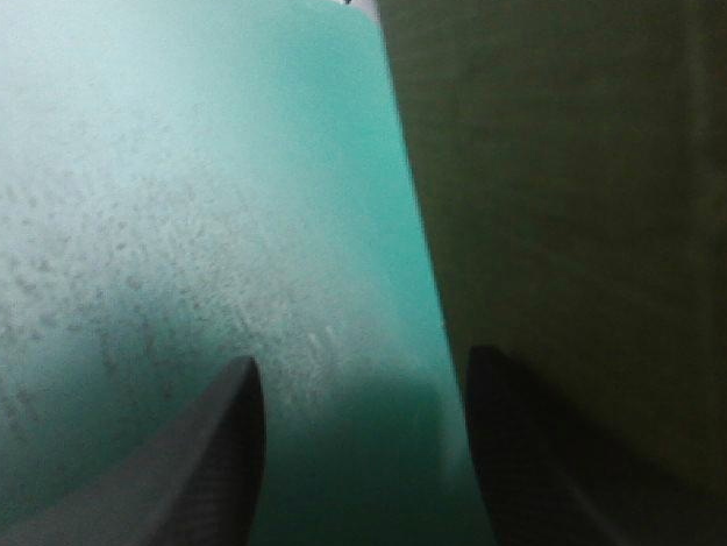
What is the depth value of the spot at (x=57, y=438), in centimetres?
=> 27.2 centimetres
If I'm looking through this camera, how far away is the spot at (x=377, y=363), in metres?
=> 0.429 metres
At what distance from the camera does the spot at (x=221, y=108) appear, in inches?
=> 19.2 inches
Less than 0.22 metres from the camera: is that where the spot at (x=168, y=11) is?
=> no
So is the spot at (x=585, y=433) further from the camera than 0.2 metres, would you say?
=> no
